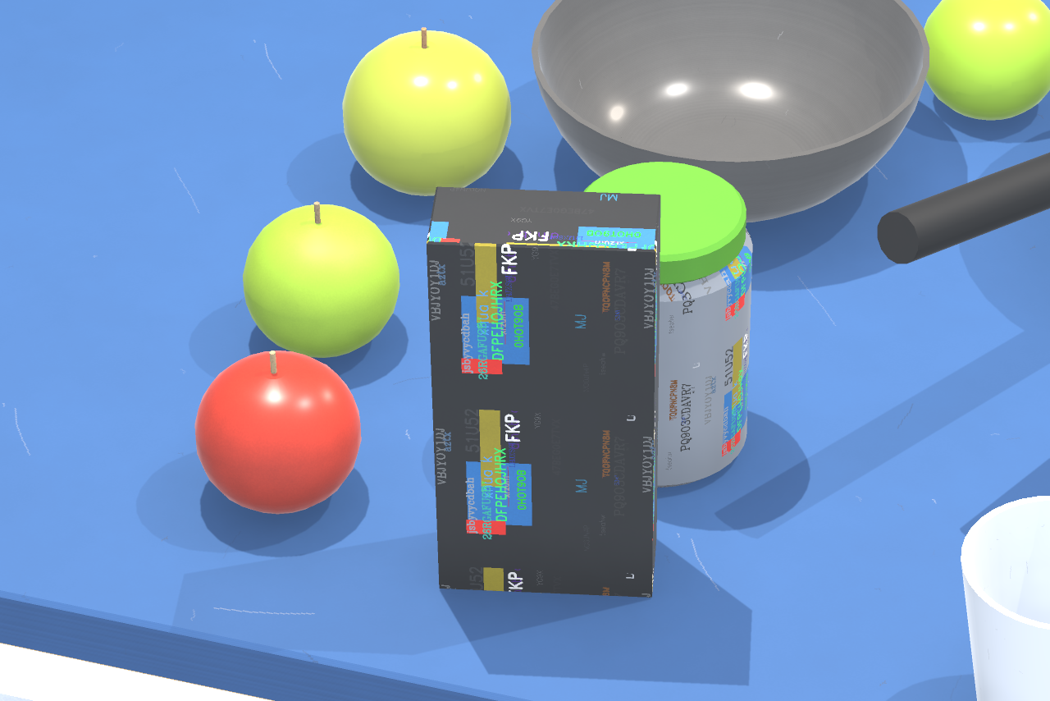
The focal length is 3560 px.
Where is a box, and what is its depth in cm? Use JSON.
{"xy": [545, 389], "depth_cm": 139.7}
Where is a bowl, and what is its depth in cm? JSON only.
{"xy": [735, 89], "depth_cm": 173.9}
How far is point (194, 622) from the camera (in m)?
1.451
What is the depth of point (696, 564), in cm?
147.6
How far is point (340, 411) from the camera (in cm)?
147.7
